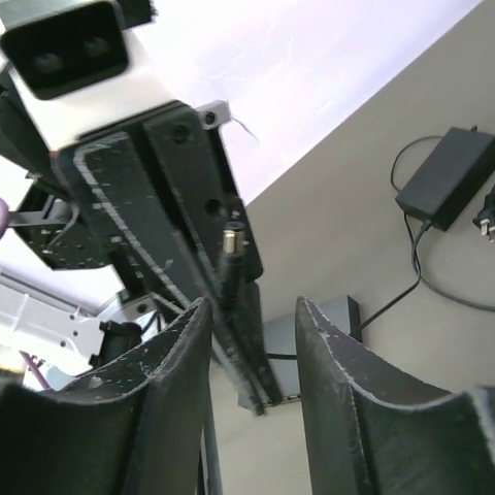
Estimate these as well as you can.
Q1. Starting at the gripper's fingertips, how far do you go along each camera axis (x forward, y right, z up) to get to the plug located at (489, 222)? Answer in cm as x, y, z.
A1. [23.8, 22.1, 4.8]

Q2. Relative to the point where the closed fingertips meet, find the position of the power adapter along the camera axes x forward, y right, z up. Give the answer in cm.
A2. [27.2, 21.6, 12.1]

